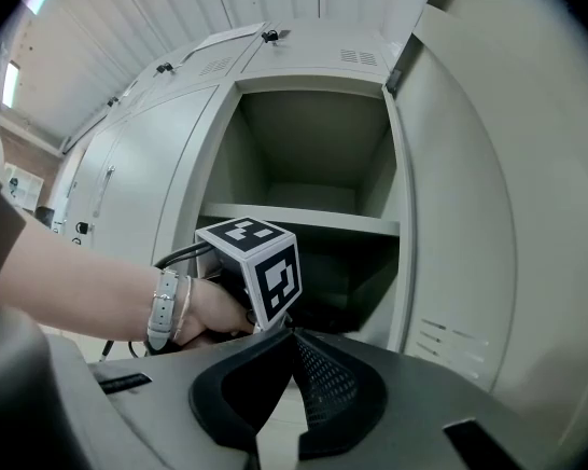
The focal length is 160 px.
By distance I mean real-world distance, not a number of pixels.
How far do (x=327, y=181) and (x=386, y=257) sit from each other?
35.9 centimetres

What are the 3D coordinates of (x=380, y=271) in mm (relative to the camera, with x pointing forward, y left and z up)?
(285, -166, -68)

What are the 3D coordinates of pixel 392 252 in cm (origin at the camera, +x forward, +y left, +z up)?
(24.5, -16.4, -2.8)

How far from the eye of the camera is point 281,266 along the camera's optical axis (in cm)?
12.9

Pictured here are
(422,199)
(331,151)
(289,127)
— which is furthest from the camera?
(331,151)

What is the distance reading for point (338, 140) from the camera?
339 millimetres

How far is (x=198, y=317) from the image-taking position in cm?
10.7

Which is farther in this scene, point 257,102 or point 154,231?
point 257,102

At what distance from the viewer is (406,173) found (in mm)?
150

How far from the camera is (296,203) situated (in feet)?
1.867

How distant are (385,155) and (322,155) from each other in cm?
16.2

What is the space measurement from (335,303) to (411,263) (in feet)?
1.372

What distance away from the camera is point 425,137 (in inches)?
4.95

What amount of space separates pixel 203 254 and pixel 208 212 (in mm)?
99

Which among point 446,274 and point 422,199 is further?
point 422,199

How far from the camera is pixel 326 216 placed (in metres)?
0.205

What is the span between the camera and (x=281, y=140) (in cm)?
36.1

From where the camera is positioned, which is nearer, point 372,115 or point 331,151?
point 372,115

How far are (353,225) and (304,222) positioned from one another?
6.4 cm

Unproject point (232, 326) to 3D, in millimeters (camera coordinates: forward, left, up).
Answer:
(115, 50, -73)

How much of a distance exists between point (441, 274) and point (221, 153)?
1.051ft

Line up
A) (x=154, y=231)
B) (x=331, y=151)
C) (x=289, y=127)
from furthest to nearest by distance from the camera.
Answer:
(x=331, y=151) → (x=289, y=127) → (x=154, y=231)

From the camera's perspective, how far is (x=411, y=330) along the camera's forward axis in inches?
4.53
